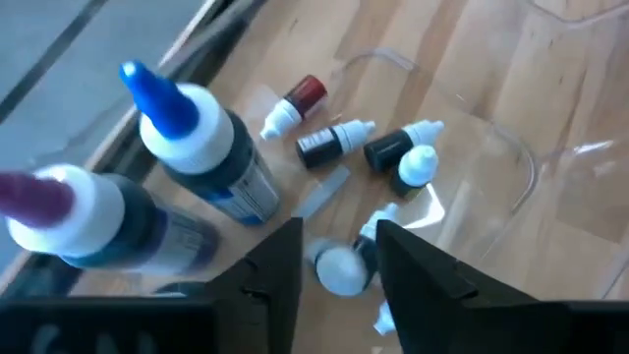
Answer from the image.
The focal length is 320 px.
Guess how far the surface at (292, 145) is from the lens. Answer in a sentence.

It's roughly 19.9 cm from the lens.

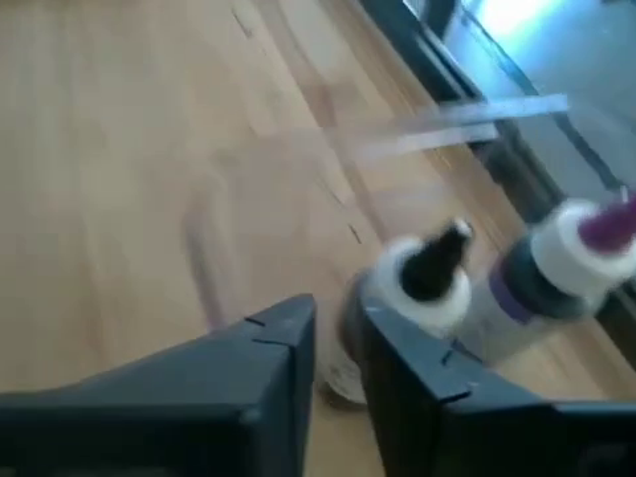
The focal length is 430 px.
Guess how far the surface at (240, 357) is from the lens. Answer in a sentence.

It's roughly 6.8 cm from the lens.

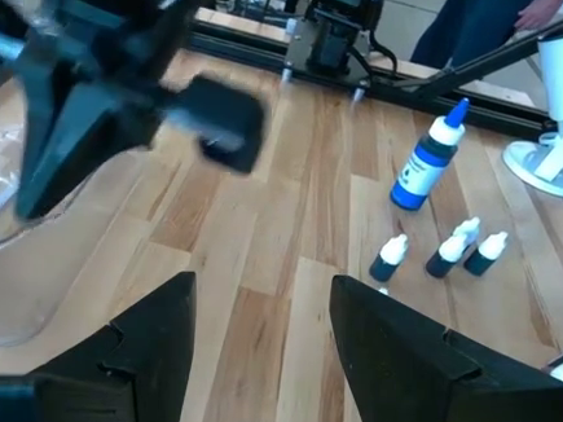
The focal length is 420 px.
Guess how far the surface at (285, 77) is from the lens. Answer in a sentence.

It's roughly 61.6 cm from the lens.

